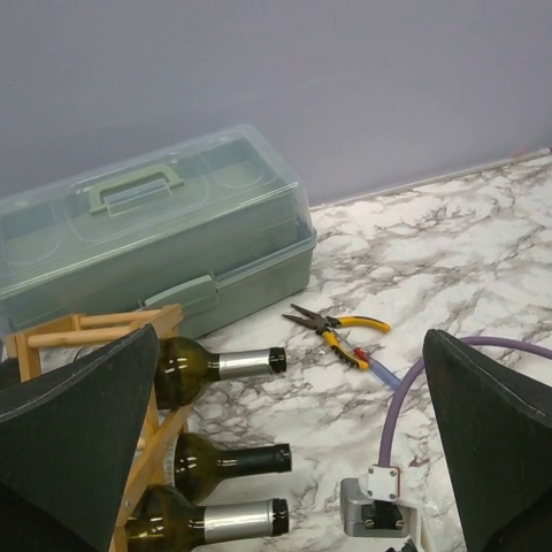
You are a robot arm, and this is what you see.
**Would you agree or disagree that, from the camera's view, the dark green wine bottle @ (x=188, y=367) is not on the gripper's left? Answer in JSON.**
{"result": "disagree"}

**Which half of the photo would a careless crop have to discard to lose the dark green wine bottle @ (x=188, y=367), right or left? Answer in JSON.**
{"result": "left"}

